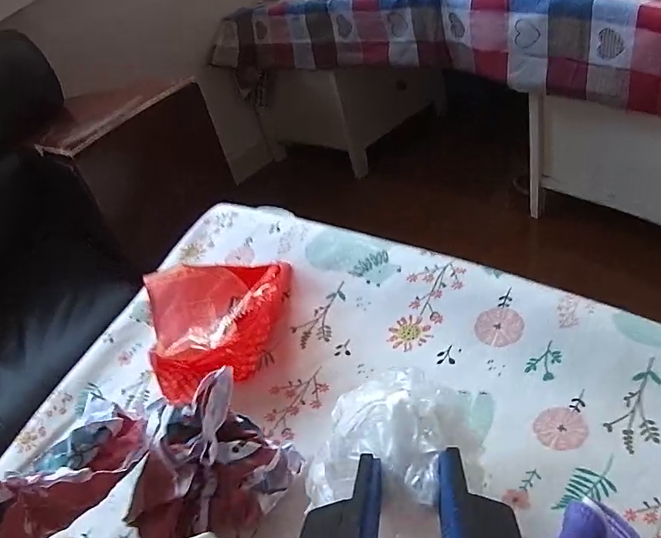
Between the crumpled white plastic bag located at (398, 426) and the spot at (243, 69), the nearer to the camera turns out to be the crumpled white plastic bag located at (398, 426).
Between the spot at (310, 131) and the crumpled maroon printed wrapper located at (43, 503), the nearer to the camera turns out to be the crumpled maroon printed wrapper located at (43, 503).
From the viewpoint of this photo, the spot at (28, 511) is 13 centimeters away.
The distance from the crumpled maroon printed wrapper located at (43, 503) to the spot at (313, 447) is 12 centimeters.
